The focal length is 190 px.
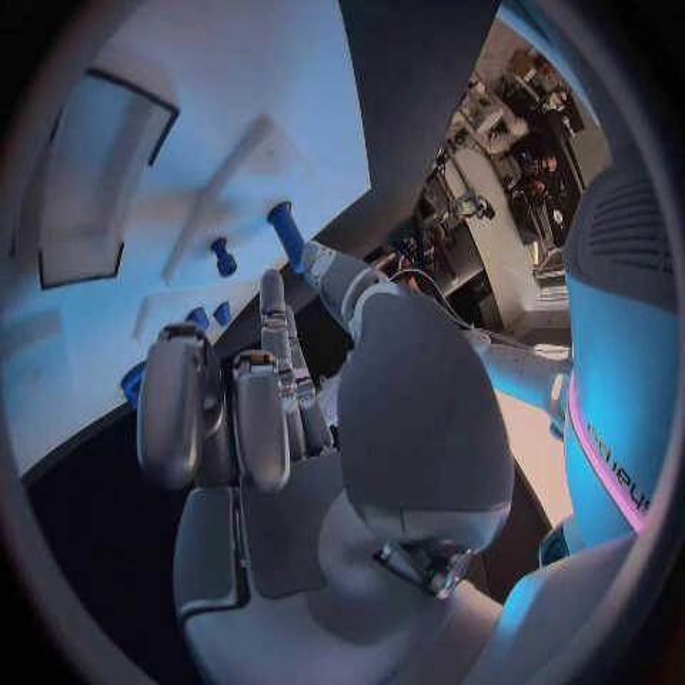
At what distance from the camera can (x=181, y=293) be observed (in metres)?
0.125

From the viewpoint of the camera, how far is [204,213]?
8.5cm

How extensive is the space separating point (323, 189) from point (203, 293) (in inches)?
5.29

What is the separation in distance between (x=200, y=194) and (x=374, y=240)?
0.473m

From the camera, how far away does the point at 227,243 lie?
12.1 cm

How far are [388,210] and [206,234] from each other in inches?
13.06

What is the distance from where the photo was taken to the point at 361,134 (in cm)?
11.6

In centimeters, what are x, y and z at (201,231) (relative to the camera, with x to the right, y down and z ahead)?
(-8.4, -5.4, 9.4)

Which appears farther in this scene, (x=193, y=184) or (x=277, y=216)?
(x=277, y=216)

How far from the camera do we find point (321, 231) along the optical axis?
239 millimetres

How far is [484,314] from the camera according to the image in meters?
2.235

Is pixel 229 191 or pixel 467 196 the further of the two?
pixel 467 196

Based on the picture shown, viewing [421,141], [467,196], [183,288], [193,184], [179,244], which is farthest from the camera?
[467,196]

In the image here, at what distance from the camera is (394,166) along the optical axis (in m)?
0.191

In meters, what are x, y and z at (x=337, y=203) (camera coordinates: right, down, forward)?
(-0.001, -0.123, 0.193)

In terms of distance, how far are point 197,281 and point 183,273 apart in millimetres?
22

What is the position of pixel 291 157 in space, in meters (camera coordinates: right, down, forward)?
(-0.030, -0.093, 0.099)

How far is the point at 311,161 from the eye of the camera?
0.114 metres

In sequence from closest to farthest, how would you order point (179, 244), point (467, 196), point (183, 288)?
point (179, 244) < point (183, 288) < point (467, 196)

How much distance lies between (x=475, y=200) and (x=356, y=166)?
148.8cm

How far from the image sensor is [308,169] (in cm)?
11.9

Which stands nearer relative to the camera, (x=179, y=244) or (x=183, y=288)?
(x=179, y=244)

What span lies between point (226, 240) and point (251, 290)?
12.3cm
